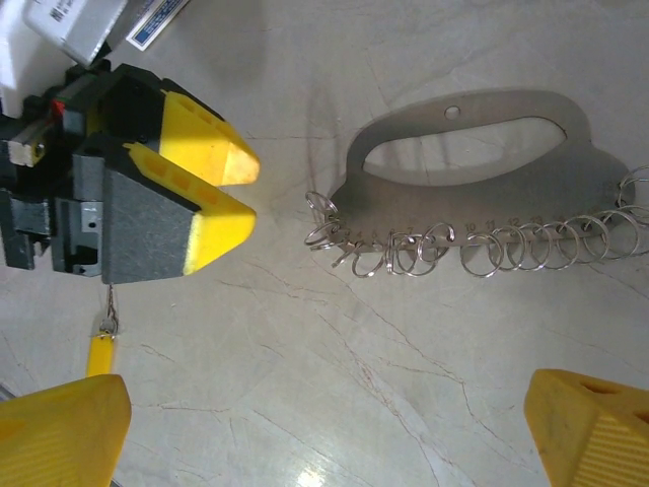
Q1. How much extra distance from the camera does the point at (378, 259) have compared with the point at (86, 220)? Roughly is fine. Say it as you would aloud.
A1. seven centimetres

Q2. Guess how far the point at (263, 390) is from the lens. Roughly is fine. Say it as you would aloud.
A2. twenty-four centimetres

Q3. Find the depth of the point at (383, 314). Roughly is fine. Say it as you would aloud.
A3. twenty-two centimetres

